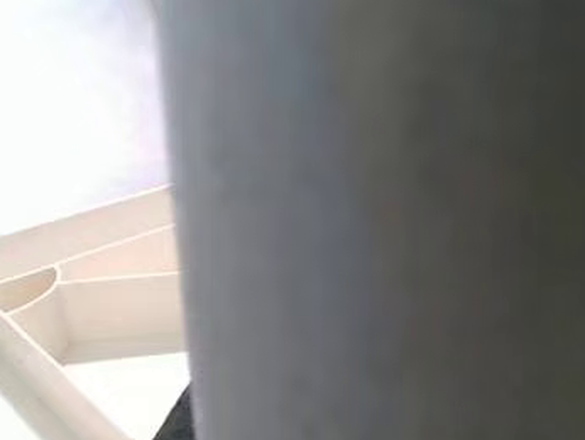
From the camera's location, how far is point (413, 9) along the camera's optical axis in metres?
0.041

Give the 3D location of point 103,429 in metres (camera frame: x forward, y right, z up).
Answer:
(0.235, -0.064, -0.072)

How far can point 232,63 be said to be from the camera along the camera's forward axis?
0.045m

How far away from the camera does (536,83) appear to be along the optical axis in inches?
1.61

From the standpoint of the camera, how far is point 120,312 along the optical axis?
0.316m

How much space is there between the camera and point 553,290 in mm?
44

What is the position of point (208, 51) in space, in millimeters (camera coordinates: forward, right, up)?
(46, -5, 11)

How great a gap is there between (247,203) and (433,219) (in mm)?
13

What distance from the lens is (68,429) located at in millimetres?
253

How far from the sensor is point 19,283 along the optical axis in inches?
12.41

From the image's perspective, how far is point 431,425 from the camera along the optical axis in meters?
0.048

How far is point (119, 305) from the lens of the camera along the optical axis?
0.316 m

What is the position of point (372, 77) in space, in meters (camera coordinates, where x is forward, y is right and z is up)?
(0.042, 0.005, 0.009)

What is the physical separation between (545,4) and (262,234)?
0.023 meters

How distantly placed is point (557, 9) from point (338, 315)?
24 millimetres
